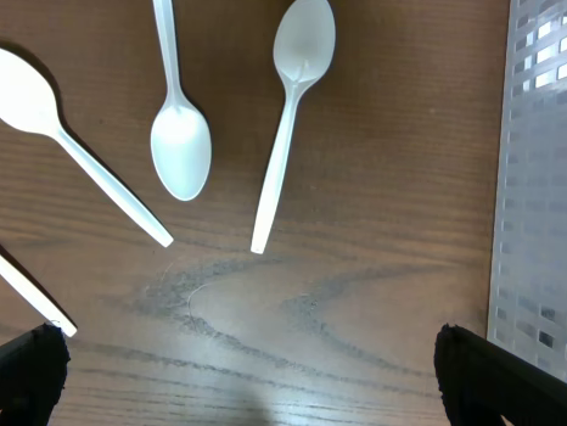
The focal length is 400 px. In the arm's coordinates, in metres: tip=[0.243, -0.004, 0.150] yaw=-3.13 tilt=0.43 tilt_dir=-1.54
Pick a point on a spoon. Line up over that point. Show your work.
Spoon: at (12, 87)
Spot straight below the gripper: (248, 253)
Error right in the picture ≈ -0.149 m
Error up in the picture ≈ 0.105 m
Picture right, in the arm's axes = (cos(yaw), sin(yaw)) = (cos(-3.13), sin(-3.13)) = (-1.000, -0.012)
Picture up, in the arm's axes = (-sin(yaw), cos(yaw)) = (0.012, -1.000)
Move = error right × picture right + error up × picture up = -0.149 × (-1.000, -0.012) + 0.105 × (0.012, -1.000) = (0.150, -0.103) m
Goal = tip + move = (0.243, -0.004) + (0.150, -0.103) = (0.393, -0.107) m
Distance to move = √(0.150² + (-0.103)²) = 0.182 m
Already lined up (within 0.02 m)? 0.182 ≥ 0.02, so no
